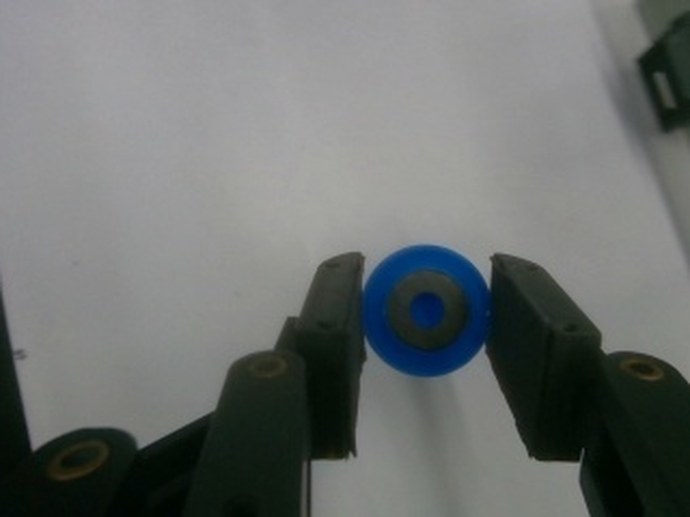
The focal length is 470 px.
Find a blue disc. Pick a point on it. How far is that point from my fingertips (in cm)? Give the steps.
Where the fingertips would meet: pixel (419, 294), depth ≈ 11.2 cm
Blue disc: pixel (417, 259), depth ≈ 8.8 cm
Ahead = object depth - fingertip depth = 8.8 - 11.2 = -2.4 cm
Right of the fingertips ≈ -0.2 cm
Down from the fingertips ≈ -0.8 cm
Straight-line distance = sqrt(ahead^2 + right^2 + down^2) = sqrt((-2.4)^2 + (-0.2)^2 + (-0.8)^2) = 2.5 cm
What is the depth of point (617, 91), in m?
0.155
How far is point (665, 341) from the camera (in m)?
0.143
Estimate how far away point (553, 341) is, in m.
0.069
